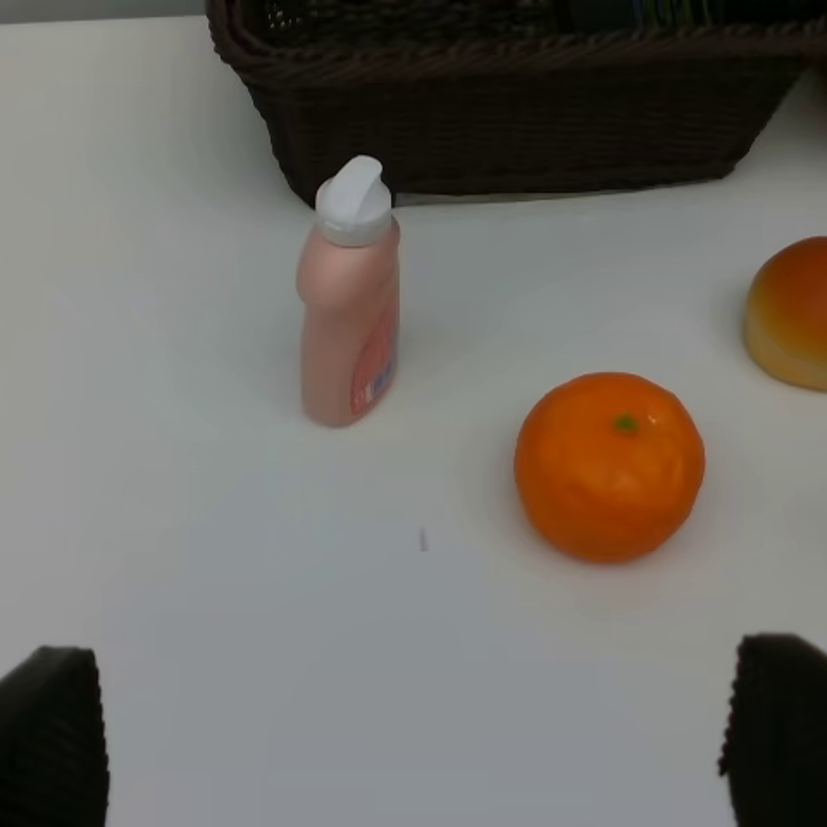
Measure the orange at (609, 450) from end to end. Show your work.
True span ≈ 7.3 cm
Edges: (609, 374), (609, 562)
Span in pixels = 562 − 374 = 188 px
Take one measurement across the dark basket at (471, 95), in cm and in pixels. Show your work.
True span ≈ 24.8 cm
Edges: (254, 101), (779, 101)
Span in pixels = 779 − 254 = 525 px
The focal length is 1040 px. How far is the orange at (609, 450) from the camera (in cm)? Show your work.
Depth = focal length × true span ÷ span in pixels = 1040 × 7.3 ÷ 188 = 40.4 cm
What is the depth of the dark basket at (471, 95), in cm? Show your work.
Depth = focal length × true span ÷ span in pixels = 1040 × 24.8 ÷ 525 = 49.1 cm
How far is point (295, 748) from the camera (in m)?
0.37
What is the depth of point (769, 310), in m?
0.46
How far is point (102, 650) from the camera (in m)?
0.39
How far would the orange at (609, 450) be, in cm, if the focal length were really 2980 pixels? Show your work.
Depth = focal length × true span ÷ span in pixels = 2980 × 7.3 ÷ 188 = 115.7 cm
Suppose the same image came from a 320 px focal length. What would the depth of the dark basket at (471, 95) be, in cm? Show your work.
Depth = focal length × true span ÷ span in pixels = 320 × 24.8 ÷ 525 = 15.1 cm
